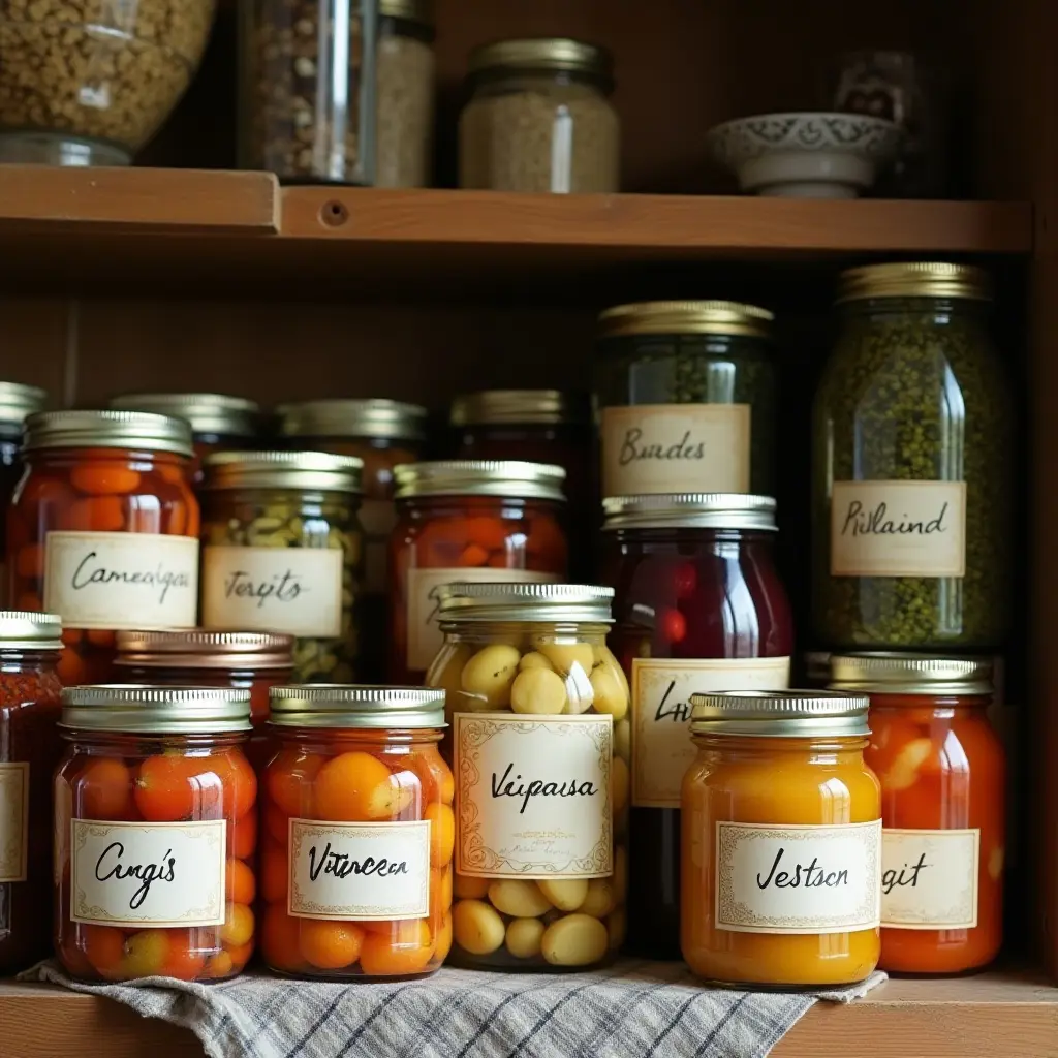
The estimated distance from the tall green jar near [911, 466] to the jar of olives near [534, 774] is 22.0 centimetres.
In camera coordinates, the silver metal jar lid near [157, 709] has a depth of 96.2 centimetres.
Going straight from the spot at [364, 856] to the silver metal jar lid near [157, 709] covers 10.1 centimetres.
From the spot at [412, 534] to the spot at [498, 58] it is 23.4 centimetres.
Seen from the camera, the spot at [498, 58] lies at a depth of 115.1 centimetres.
